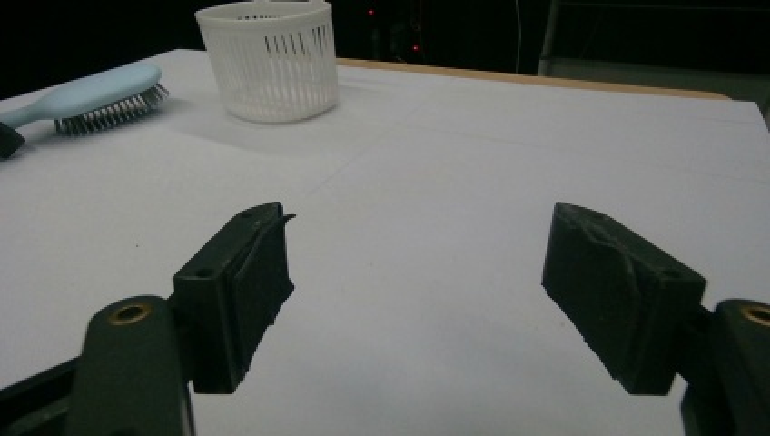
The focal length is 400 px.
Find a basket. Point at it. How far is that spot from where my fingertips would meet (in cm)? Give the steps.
Where the fingertips would meet: at (415, 240), depth ≈ 11.2 cm
Basket: at (267, 39), depth ≈ 32.8 cm
Forward = object depth − fingertip depth = 32.8 − 11.2 = 21.6 cm
Right of the fingertips ≈ -10.6 cm
Down from the fingertips ≈ -15.6 cm
Straight-line distance = √(forward² + right² + down²) = √(21.6² + (-10.6)² + (-15.6)²) = 28.7 cm
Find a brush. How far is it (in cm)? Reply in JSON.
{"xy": [102, 100], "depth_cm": 38.3}
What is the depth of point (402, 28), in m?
1.814
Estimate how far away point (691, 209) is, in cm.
23.8
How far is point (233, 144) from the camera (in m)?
0.352
